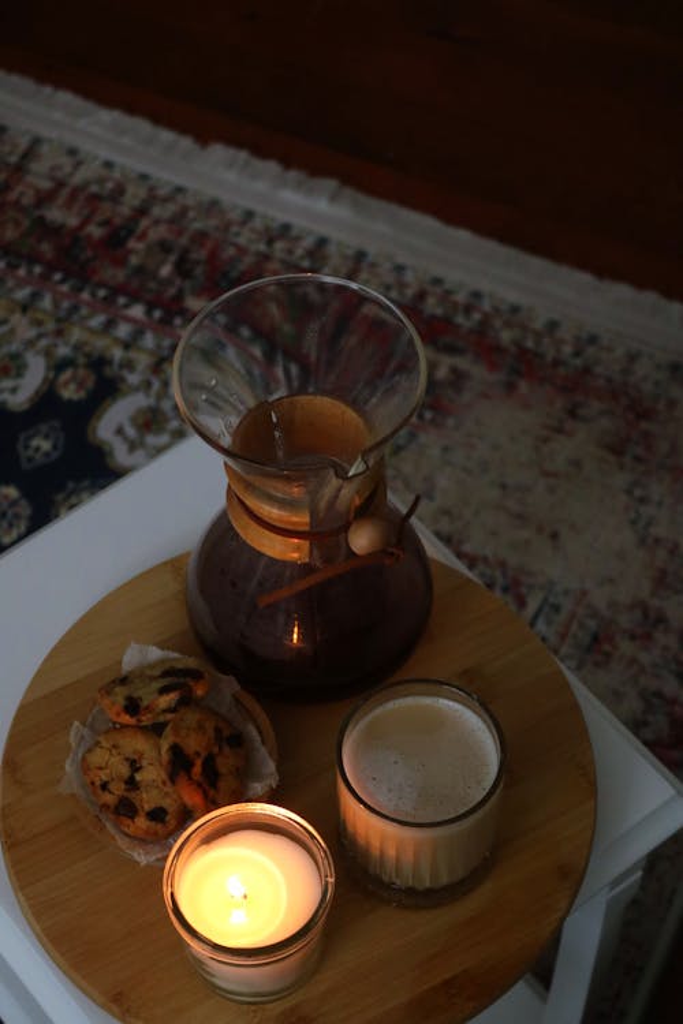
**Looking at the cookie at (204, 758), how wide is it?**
2.0 inches

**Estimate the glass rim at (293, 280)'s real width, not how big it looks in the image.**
4.9 inches

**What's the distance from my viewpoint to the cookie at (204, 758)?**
38.4 inches

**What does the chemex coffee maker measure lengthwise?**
8.3 inches

